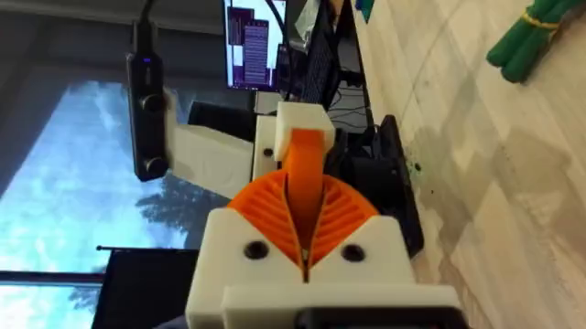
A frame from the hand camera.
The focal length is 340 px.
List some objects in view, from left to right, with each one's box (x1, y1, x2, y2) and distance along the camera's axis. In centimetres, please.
- black monitor: [92, 249, 199, 329]; 150.5 cm
- computer monitor: [222, 0, 287, 91]; 168.0 cm
- black monitor: [300, 0, 341, 110]; 94.9 cm
- green bundle: [487, 0, 584, 82]; 22.8 cm

